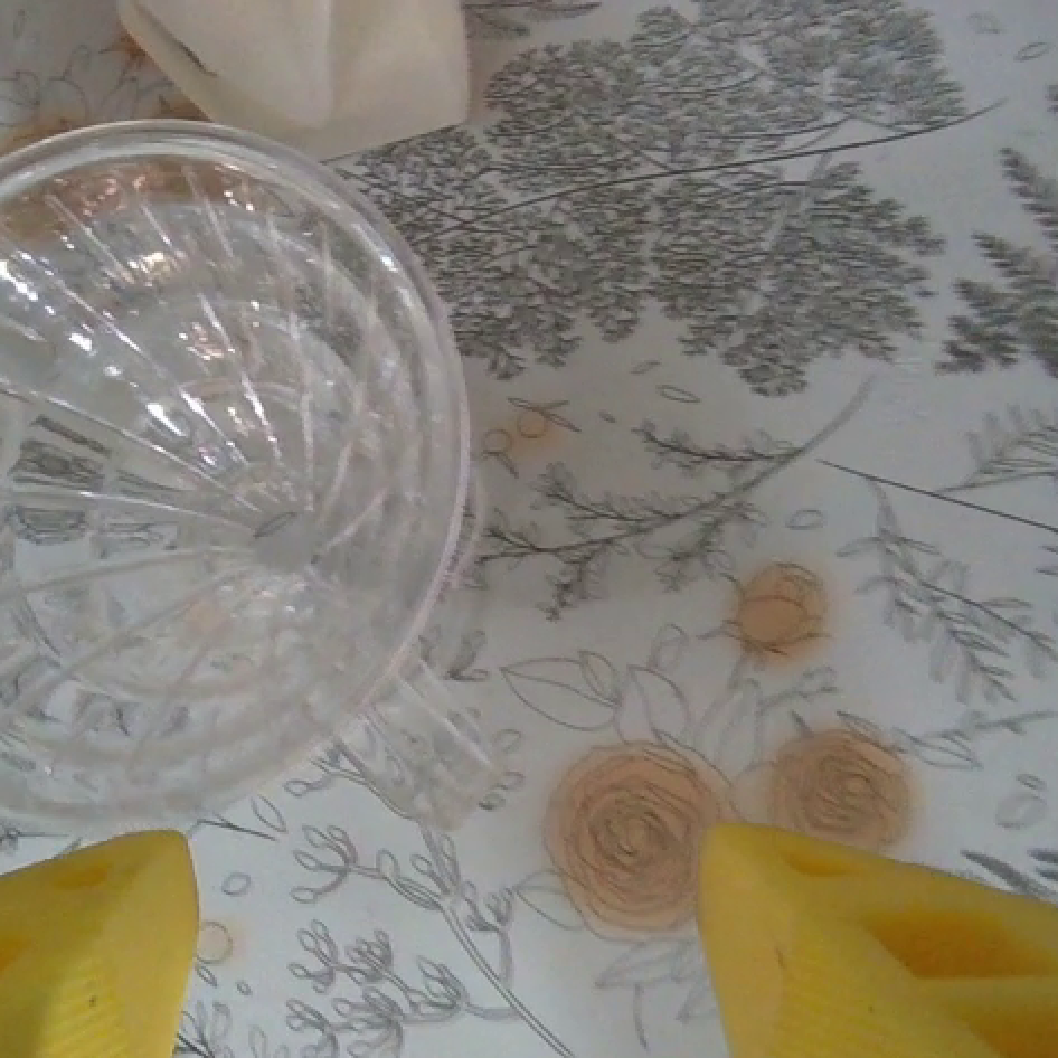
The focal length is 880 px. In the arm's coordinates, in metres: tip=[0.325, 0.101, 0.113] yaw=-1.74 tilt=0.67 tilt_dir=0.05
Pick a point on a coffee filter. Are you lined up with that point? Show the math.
Coffee filter: pixel (296, 54)
Spot straight below the gripper: (521, 794)
Error right in the picture ≈ -0.038 m
Error up in the picture ≈ 0.157 m
Picture right, in the arm's axes = (cos(yaw), sin(yaw)) = (cos(-1.74), sin(-1.74)) = (-0.168, -0.986)
Picture up, in the arm's axes = (-sin(yaw), cos(yaw)) = (0.986, -0.168)
Move = error right · picture right + error up · picture up = -0.038 · (-0.168, -0.986) + 0.157 · (0.986, -0.168) = (0.161, 0.011) m
Goal = tip + move = (0.325, 0.101) + (0.161, 0.011) = (0.486, 0.112) m
Length of the move = √(0.161² + 0.011²) = 0.161 m
Lined up (within 0.02 m)? 0.161 ≥ 0.02, so no
